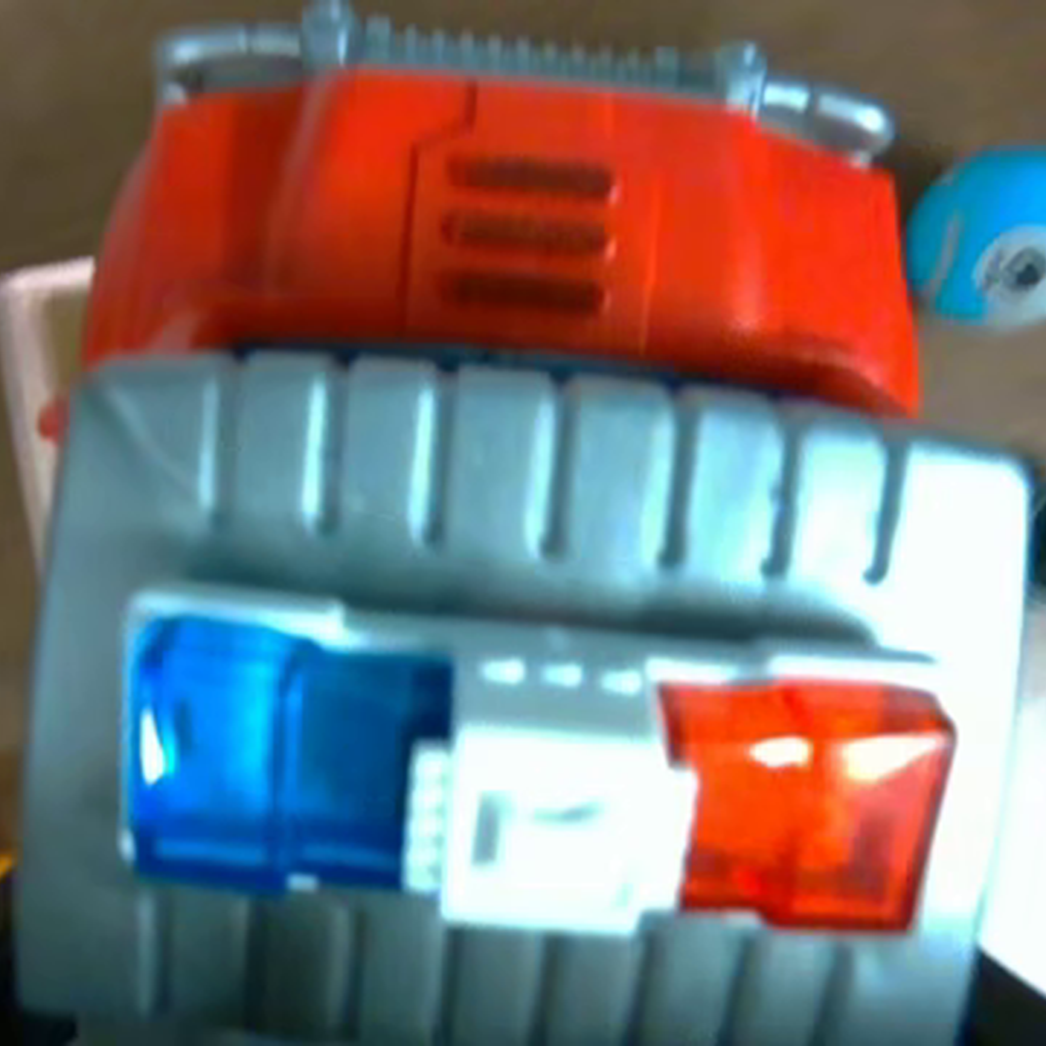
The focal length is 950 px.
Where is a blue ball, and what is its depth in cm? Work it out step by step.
Pixel: (1012, 219)
Edges: (1008, 149), (1008, 326)
Apparent size = 326 - 149 = 177 px
Real size: about 5.7 cm
Distance from the camera = focal length * real size / apparent size = 950 * 5.7 / 177 = 30.6 cm
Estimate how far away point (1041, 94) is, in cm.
35.6
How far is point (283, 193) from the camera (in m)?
0.069
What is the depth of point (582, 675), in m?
0.055
